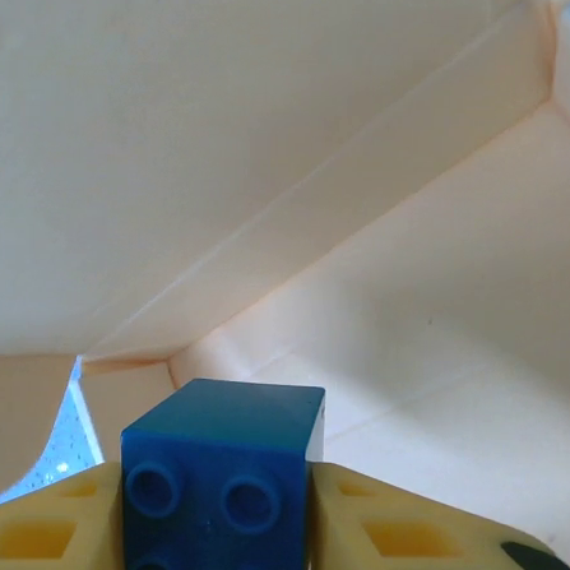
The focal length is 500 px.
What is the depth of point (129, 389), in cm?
17.5
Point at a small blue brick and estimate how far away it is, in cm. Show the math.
Pixel: (216, 466)
Edges: (124, 492), (307, 492)
Size in the image = 307 - 124 = 183 px
True size ≈ 2.9 cm
Distance = focal length × true size / size in the image = 500 × 2.9 / 183 = 7.9 cm
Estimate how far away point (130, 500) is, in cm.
8.2
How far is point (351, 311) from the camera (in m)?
0.152
